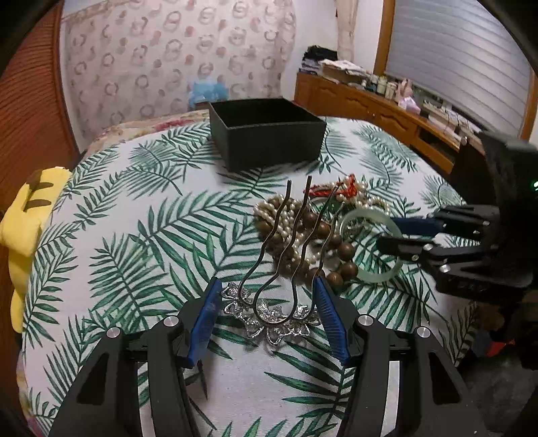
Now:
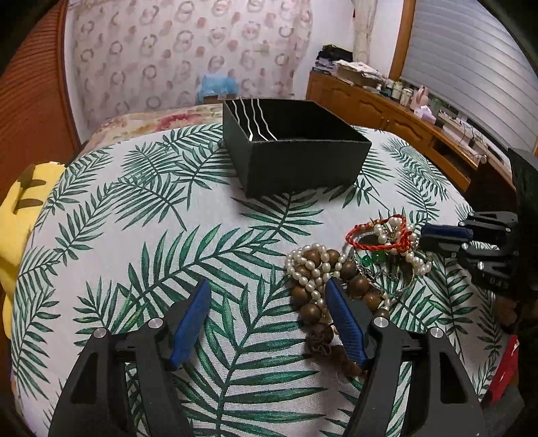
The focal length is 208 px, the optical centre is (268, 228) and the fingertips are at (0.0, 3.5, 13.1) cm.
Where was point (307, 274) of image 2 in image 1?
[269, 213]
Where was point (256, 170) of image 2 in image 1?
[232, 149]
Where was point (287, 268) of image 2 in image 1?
[254, 210]
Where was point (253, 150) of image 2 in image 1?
[229, 133]
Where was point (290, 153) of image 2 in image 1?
[258, 135]
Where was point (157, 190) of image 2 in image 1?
[159, 172]
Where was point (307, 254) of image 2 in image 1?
[270, 201]
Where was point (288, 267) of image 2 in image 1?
[255, 210]
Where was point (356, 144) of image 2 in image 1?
[312, 124]
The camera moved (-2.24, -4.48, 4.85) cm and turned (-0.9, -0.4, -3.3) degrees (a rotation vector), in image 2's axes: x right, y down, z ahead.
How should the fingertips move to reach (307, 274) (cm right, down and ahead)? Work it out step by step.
Match in image 1: (269, 213)
Lens distortion: small
Without the rotation = (269, 213) rotated by (0.9, 0.4, 3.3) degrees = (271, 210)
Disparity in y = 210 - 274 = -64 px
Pixels from centre = 210 - 228 = -18 px
Depth = (focal length * move down - pixels from centre * move ahead) / disparity = (208 * (-4.48) - (-18) * 4.85) / (-64) = (-931.84 - (-87.3)) / (-64) = -844.54 / (-64) = 13.2 cm
Right of the camera = (x - centre x) * depth / focal length = (307 - 268) * 13.2 / 208 = 2.5 cm
Down from the camera = (y - centre y) * depth / focal length = (274 - 228) * 13.2 / 208 = 2.9 cm
From the fingertips = (right, down, depth) - fingertips = (2.5, 2.9, 13.2) - (0.0, 3.5, 13.1) = (2.5, -0.6, 0.1) cm
If I closed now, would that point be between the fingertips? maybe
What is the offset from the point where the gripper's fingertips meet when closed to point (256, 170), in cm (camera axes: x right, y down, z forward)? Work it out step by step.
Match in image 1: (232, 149)
Lens distortion: too large to triangulate
Depth ≈ 16.2 cm
Right of the camera ≈ -1.0 cm
Down from the camera ≈ -4.7 cm
From the fingertips = (right, down, depth) - fingertips = (-1.0, -4.7, 16.2) - (0.0, 3.5, 13.1) = (-1.0, -8.2, 3.1) cm
If I closed now, would that point be between the fingertips? no
